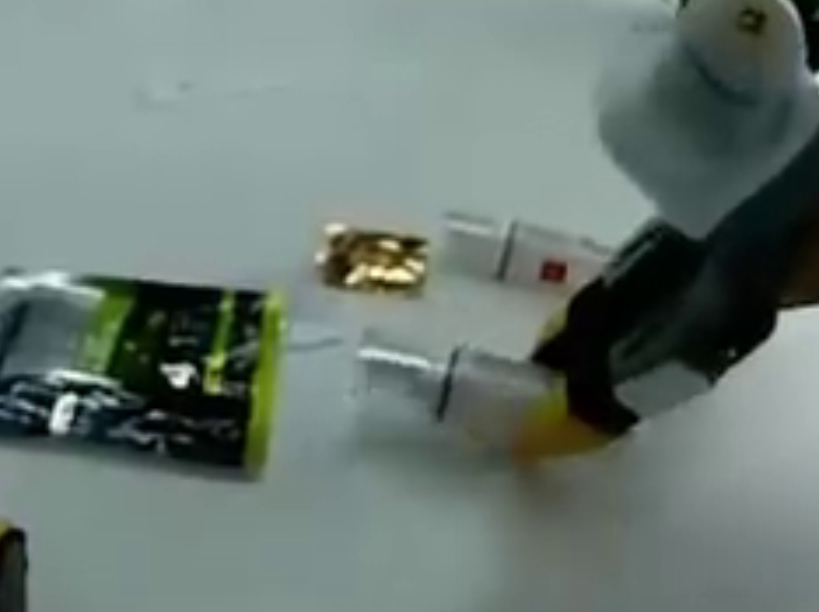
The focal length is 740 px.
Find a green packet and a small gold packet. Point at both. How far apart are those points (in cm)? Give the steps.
Green packet: at (89, 361), depth ≈ 31.6 cm
Small gold packet: at (369, 260), depth ≈ 43.6 cm
Gap across the image ≈ 13.0 cm
Depth gap = 43.6 - 31.6 = 12.0 cm
Straight-line distance = √(gap across the image² + depth gap²) = √(13.0² + 12.0²) = 17.7 cm
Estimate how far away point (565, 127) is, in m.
0.68
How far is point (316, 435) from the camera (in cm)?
31.2
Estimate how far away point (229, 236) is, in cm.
43.3
